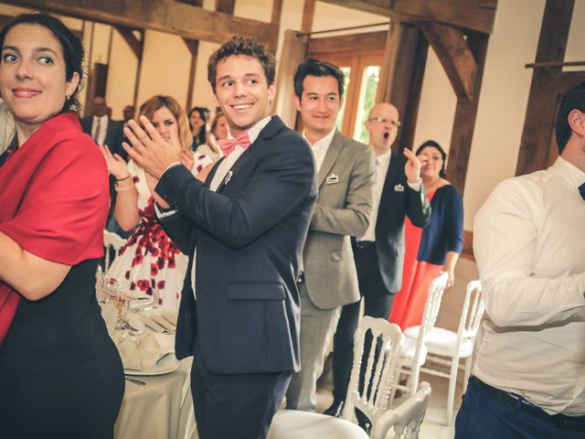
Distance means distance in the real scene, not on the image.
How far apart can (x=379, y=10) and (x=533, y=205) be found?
3.60m

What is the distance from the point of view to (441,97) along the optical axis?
562 cm

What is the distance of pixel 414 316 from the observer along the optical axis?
4.39 metres

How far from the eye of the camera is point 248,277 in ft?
5.31

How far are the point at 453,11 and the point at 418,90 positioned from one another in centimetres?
96

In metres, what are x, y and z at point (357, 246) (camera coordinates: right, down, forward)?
(0.38, 0.16, 3.70)

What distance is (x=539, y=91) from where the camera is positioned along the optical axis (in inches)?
187

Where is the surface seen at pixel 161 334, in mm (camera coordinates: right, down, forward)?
(-430, 376, 2064)

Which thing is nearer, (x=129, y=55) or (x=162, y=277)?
(x=162, y=277)

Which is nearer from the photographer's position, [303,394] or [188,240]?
[188,240]

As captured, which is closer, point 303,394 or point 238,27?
point 303,394

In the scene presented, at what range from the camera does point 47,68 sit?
1.32 m

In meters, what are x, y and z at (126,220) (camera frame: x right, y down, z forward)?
(-0.61, 0.01, 2.30)

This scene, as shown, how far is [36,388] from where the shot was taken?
1.23 m

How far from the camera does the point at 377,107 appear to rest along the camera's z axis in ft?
13.2

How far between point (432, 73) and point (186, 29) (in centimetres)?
347

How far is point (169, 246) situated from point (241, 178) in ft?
4.67

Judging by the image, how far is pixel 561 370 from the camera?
1515mm

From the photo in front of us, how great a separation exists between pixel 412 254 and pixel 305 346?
72.7 inches

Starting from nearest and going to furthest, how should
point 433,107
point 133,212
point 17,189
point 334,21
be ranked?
point 17,189 < point 133,212 < point 433,107 < point 334,21

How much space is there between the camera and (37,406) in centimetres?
124

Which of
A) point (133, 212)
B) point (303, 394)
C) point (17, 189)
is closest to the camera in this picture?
point (17, 189)

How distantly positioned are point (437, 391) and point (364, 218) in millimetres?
2045
